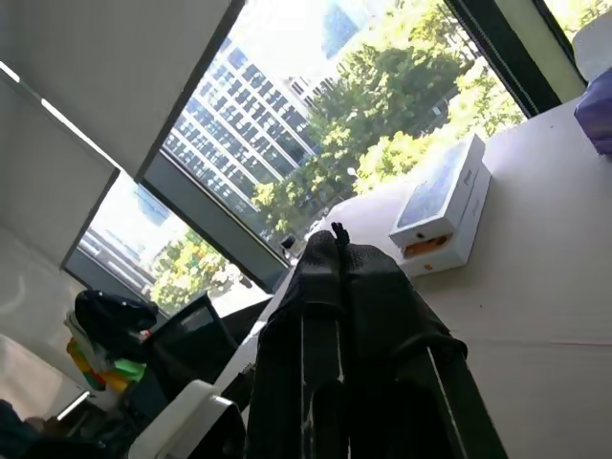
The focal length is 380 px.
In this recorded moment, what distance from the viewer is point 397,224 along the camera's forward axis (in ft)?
1.658

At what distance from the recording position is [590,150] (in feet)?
1.341

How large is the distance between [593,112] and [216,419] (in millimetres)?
435

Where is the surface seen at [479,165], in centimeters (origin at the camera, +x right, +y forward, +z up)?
(23.8, 50.5, 8.7)

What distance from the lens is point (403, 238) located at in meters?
0.492

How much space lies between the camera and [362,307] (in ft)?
0.214

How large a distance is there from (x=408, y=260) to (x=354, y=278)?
43.0cm

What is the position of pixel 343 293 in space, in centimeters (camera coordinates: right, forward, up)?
(0.8, 7.0, -1.1)

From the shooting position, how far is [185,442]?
15.4 cm

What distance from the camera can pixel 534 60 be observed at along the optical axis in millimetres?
745

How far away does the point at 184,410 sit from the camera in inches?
6.31

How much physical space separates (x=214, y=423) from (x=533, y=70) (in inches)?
34.55

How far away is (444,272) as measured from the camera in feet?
1.511

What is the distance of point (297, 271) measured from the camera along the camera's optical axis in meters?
0.077

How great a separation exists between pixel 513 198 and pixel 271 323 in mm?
471

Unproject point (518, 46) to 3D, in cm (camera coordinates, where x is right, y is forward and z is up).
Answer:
(42.8, 74.0, 36.6)
